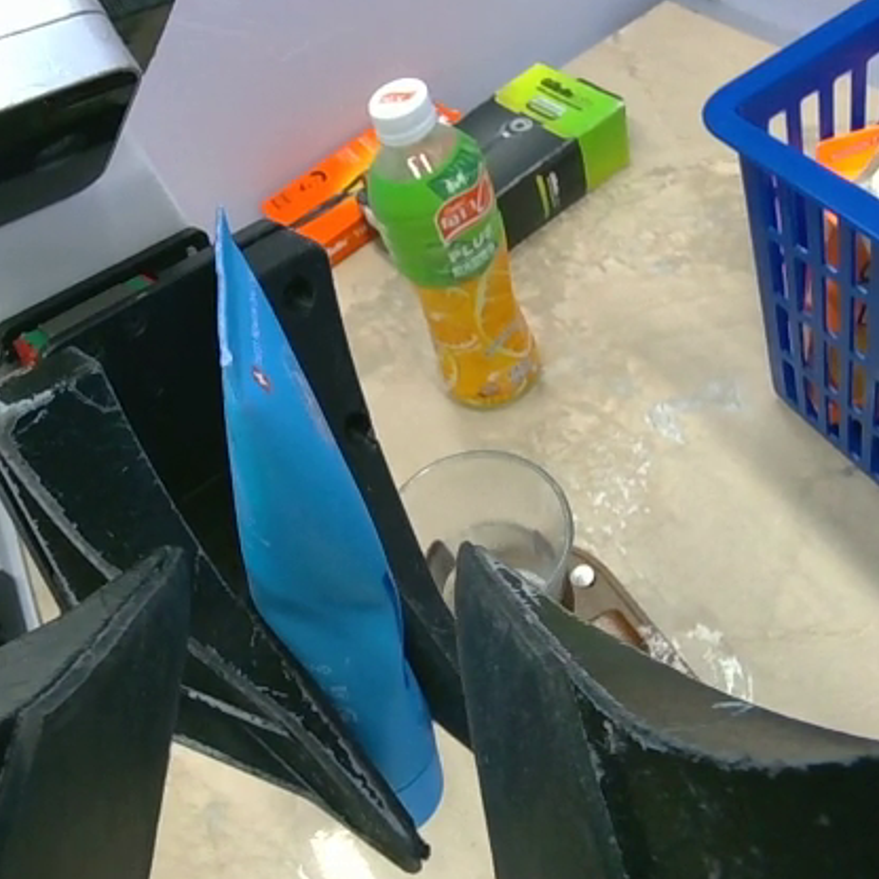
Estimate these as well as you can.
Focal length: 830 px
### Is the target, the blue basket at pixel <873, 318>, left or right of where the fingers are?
Right.

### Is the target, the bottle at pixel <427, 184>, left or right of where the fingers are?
Right.

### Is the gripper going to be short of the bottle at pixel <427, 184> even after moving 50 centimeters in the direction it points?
No.

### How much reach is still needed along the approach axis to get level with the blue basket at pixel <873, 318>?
18.0 centimeters.

